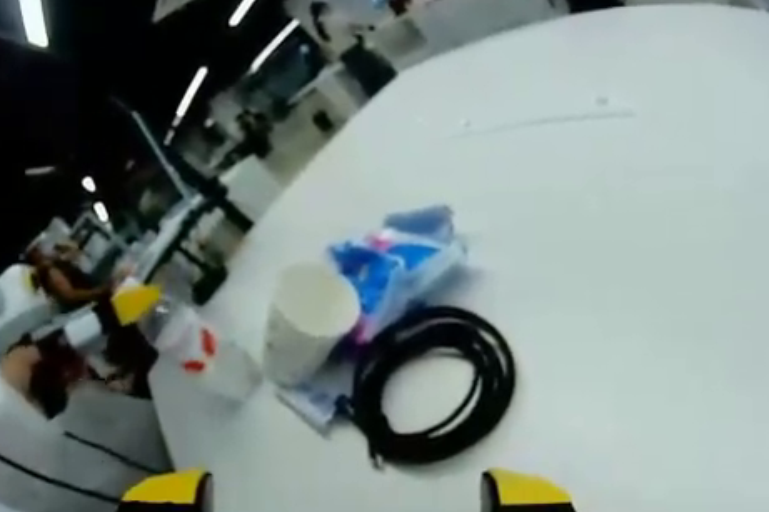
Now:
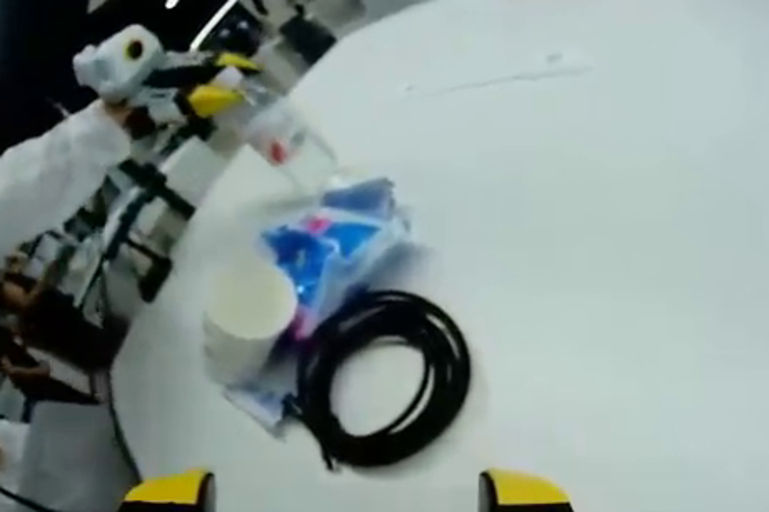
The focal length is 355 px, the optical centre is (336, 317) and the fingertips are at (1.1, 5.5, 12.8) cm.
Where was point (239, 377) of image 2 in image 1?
[295, 377]
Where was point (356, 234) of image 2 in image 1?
[418, 253]
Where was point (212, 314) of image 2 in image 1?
[284, 310]
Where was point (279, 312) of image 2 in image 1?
[344, 316]
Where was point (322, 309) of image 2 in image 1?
[384, 317]
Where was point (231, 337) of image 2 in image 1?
[299, 334]
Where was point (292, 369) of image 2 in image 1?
[349, 372]
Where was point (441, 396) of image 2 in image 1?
[486, 403]
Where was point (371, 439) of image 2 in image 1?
[416, 439]
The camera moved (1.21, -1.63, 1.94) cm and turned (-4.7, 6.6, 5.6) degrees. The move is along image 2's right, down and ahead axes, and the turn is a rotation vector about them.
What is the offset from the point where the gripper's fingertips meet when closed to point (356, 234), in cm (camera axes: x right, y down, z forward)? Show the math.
Same point in image 1: (418, 253)
Lens distortion: small
Corrected for the turn = (418, 253) rotated by (4.7, -6.6, -5.6) degrees = (369, 218)
Shift in y = 218 - 234 = -16 px
Pixels from centre = 218 - 317 = -99 px
Depth = (focal length × move down - pixels from centre × move ahead) / shift = (355 × (-1.63) - (-99) × 1.94) / (-16) = (-578.65 - (-192.06)) / (-16) = -386.59 / (-16) = 24.2 cm
Right of the camera ≈ 1.3 cm
Down from the camera ≈ -5.8 cm
From the fingertips = (right, down, depth) - fingertips = (1.3, -5.8, 24.2) - (1.1, 5.5, 12.8) = (0.2, -11.3, 11.4) cm
Between the fingers? no
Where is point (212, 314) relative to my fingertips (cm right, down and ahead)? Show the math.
Same point in image 1: (284, 310)
Lens distortion: too large to triangulate
Depth by eye ≈ 20.8 cm
Right of the camera ≈ -7.6 cm
Down from the camera ≈ -0.2 cm
From the fingertips = (right, down, depth) - fingertips = (-7.6, -0.2, 20.8) - (1.1, 5.5, 12.8) = (-8.7, -5.7, 8.0) cm
Between the fingers? no
